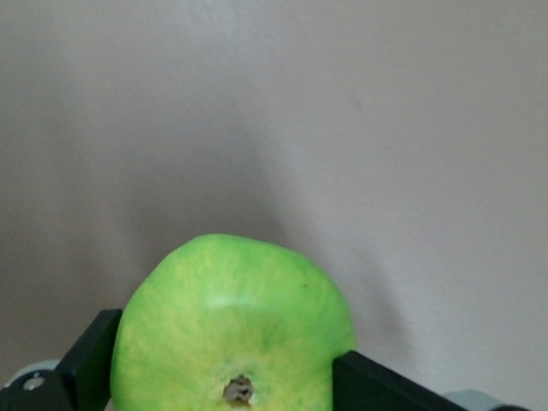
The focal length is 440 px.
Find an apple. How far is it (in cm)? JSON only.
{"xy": [234, 330], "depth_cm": 11.8}
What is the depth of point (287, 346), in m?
0.120
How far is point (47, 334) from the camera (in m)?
0.211
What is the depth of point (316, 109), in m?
0.239
